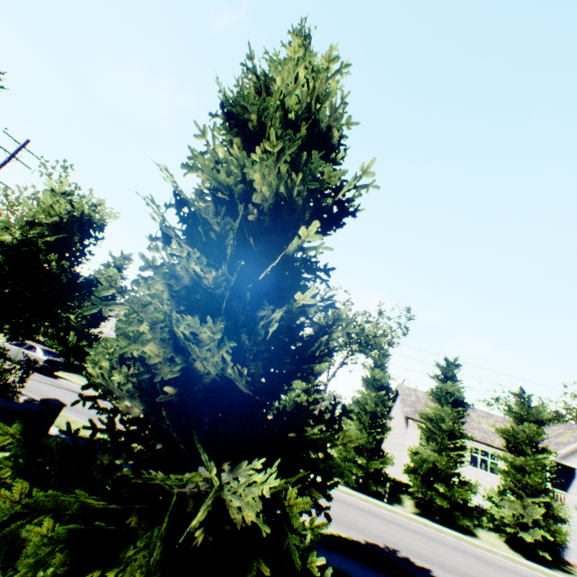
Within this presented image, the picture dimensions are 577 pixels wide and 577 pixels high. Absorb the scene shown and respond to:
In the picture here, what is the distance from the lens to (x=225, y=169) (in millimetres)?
4555

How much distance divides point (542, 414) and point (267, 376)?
26.9 metres

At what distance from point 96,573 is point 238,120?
6792 millimetres

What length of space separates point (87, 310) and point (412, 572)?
10.7m

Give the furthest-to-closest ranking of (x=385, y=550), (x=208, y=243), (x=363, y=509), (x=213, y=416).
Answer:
(x=363, y=509) > (x=385, y=550) > (x=213, y=416) > (x=208, y=243)

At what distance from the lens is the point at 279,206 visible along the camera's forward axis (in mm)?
4707

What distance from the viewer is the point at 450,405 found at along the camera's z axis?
2192 centimetres

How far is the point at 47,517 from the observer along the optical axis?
2.71 m

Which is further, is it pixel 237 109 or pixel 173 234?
pixel 237 109

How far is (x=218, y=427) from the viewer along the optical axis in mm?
4883

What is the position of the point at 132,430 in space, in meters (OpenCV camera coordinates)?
(-2.71, 2.47, 5.02)

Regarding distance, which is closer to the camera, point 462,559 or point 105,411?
point 105,411

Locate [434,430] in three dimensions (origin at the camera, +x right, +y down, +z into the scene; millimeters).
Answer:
(10874, 10605, 21547)

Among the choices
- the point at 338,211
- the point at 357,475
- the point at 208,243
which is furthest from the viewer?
the point at 357,475

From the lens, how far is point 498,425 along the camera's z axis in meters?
33.4

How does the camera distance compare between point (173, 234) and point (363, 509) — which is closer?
point (173, 234)

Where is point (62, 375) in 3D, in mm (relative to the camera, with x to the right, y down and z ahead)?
(-18017, 6941, 23016)

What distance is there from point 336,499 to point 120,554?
15.1 metres

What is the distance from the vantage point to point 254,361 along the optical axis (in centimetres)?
415

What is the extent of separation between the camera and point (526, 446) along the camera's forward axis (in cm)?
2088

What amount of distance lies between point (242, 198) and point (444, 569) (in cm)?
1326

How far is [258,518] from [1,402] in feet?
22.9

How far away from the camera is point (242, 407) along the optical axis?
4.39 meters
